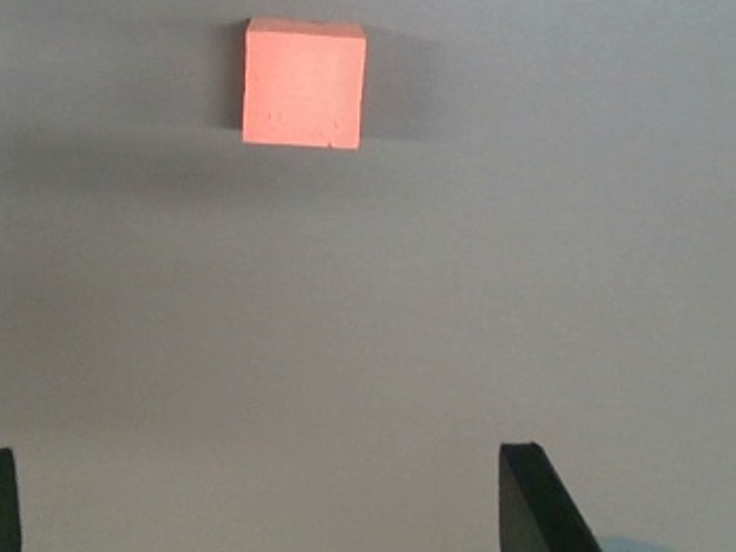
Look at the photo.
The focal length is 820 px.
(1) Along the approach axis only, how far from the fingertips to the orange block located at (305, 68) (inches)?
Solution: 10.7 in
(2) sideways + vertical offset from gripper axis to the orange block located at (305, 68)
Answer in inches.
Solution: 0.4 in right, 3.0 in up
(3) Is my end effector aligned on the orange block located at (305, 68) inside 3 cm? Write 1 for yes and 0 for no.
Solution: 0
